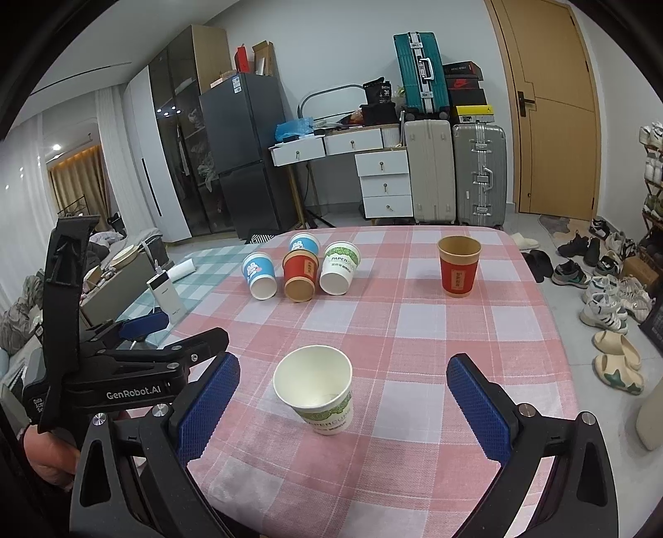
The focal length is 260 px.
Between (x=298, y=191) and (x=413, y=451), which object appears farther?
(x=298, y=191)

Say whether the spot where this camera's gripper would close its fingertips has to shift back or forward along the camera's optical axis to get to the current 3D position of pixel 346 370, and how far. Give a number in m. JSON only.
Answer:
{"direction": "forward", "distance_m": 0.101}

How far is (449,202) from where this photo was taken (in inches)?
60.79

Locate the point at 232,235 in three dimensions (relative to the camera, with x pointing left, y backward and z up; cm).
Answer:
(110.0, -234.5, 51.6)

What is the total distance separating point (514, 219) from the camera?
168.4 centimetres

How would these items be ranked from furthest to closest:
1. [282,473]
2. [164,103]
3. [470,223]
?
[164,103]
[470,223]
[282,473]

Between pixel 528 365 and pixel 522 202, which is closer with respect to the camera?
pixel 528 365

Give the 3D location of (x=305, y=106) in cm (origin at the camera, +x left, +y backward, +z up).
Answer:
(32.2, -178.9, 157.3)

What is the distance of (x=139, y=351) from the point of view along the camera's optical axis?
0.114 m

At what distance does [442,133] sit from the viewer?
1292 millimetres

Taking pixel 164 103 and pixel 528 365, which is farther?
pixel 164 103

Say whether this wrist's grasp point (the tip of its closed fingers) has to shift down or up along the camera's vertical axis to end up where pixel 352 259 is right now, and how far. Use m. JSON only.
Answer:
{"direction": "up", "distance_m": 0.087}

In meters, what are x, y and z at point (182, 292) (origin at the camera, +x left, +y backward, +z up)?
(0.584, -0.800, -0.022)

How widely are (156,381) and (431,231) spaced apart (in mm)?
649

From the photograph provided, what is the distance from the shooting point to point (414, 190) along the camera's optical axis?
1581mm

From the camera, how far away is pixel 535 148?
142.6 cm

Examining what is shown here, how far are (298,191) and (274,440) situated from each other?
6.992 ft

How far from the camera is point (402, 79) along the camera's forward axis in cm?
122.1

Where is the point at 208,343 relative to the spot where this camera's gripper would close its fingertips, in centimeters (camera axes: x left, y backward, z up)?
(9.5, -2.9, -0.3)

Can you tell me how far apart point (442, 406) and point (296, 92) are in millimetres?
2462

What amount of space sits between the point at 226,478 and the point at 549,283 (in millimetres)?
1469

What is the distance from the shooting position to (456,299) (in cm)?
39.2

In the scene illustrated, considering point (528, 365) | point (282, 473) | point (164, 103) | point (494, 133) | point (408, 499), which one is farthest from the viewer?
point (164, 103)

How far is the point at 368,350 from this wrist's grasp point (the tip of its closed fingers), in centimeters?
22.3

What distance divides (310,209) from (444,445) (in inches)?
92.72

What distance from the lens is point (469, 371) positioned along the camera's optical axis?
0.091m

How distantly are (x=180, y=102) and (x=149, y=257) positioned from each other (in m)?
1.751
